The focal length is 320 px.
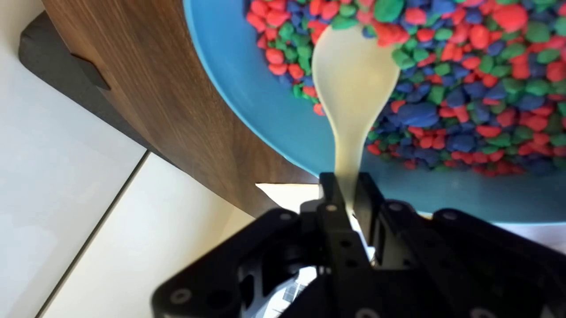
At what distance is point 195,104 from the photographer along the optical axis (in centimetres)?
34.2

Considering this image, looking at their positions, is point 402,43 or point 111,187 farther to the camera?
point 111,187

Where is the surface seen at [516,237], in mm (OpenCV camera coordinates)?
(77, 26, 108)

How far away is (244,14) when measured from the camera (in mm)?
139

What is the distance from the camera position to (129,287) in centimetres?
164.0

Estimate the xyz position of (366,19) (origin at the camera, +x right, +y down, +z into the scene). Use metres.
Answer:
(0.032, -0.055, 0.127)

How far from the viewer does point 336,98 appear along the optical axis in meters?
0.15

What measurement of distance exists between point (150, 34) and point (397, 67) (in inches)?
8.47

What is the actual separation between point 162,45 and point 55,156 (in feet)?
4.83

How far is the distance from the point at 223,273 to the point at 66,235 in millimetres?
1697

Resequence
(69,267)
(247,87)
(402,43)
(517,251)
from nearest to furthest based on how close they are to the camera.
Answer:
(517,251), (402,43), (247,87), (69,267)

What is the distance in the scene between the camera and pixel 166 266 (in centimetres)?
177.9

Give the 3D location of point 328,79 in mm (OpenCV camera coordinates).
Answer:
(20, -36, 145)

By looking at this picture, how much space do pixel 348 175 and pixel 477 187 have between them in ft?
0.22

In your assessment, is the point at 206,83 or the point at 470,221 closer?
the point at 470,221

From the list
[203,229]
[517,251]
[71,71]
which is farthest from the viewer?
[203,229]

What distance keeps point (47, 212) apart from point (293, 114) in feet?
5.31

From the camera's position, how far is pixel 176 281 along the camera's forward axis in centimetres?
8.8

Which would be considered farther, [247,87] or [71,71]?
[71,71]

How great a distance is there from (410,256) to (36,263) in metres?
1.73

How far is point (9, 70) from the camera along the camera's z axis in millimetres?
1318

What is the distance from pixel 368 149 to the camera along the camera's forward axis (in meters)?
0.19

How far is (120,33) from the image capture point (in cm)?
28.4
